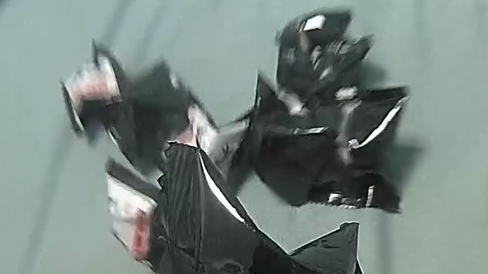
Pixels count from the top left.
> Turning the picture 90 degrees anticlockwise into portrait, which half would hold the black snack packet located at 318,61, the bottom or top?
top
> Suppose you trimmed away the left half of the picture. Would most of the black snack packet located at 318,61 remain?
yes
